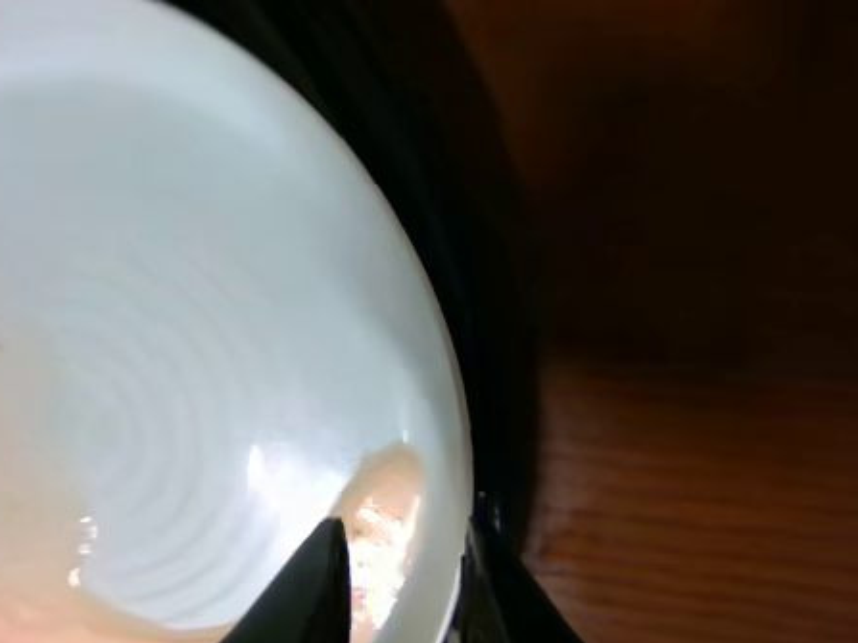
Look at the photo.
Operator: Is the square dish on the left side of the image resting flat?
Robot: The dish is round, not square.
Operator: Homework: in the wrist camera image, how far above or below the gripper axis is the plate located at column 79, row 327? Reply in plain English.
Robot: Approximately 1.2 centimetres up.
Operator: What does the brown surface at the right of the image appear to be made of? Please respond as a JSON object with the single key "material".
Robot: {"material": "wood"}
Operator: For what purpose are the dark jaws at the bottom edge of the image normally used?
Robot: Gripping and holding objects.
